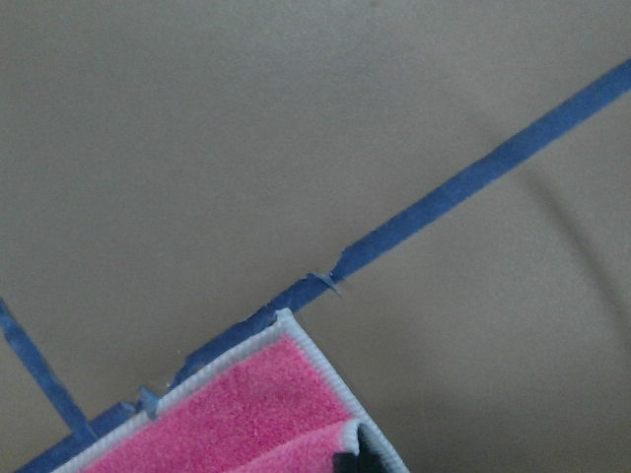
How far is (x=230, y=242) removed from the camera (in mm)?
190

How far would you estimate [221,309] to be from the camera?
0.193 m

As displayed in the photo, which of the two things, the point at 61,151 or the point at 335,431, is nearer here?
the point at 335,431

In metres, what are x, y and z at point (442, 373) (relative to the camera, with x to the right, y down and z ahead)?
(0.051, 0.056, 0.185)

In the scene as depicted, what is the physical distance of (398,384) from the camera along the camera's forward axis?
187 mm

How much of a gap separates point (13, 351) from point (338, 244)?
15.4 cm

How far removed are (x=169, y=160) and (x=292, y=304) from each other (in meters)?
0.079

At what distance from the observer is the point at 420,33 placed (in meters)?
0.174

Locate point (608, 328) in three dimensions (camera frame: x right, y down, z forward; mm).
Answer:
(113, 36, 176)

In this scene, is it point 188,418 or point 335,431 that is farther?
point 188,418

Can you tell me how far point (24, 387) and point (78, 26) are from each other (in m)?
0.160

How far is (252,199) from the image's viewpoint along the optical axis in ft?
0.614

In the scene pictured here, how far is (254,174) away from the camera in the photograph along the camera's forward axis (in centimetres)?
18.6

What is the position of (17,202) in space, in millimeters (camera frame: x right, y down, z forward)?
(-131, -14, 199)

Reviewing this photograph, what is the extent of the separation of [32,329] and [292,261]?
12.2 centimetres

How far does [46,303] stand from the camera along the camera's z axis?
0.660ft

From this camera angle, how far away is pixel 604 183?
17.2 centimetres

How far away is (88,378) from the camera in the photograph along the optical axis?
0.662 ft

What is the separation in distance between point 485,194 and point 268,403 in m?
0.122
